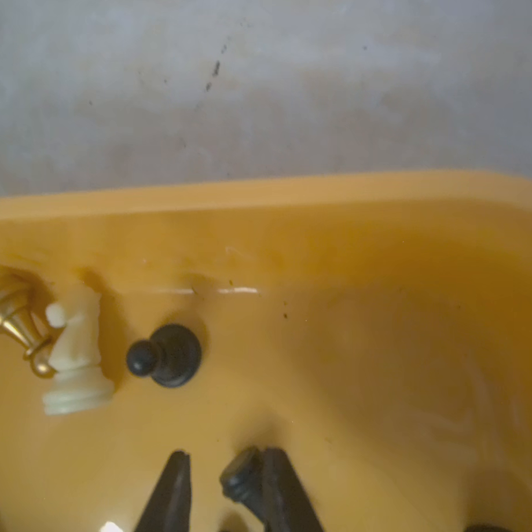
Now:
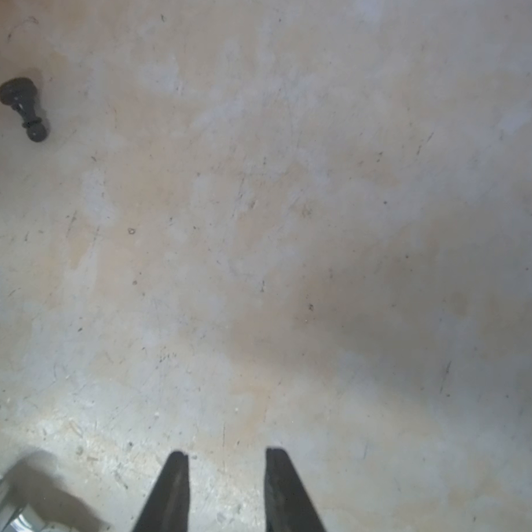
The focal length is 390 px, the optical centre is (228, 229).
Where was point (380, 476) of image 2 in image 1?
out of view
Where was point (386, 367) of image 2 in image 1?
out of view
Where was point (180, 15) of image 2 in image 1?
out of view
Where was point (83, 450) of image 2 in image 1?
out of view
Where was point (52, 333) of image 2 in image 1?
out of view
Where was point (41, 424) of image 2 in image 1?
out of view
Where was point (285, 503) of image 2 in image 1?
on the gripper
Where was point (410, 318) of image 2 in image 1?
out of view
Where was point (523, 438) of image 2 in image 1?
out of view
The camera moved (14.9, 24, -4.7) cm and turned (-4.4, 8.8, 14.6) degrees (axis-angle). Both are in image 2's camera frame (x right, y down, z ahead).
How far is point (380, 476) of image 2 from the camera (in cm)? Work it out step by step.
Same point in image 1: out of view, so can't triangulate
Estimated depth ≈ 14.9 cm
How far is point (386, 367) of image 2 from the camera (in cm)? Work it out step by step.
Same point in image 1: out of view, so can't triangulate
Estimated depth ≈ 15.0 cm
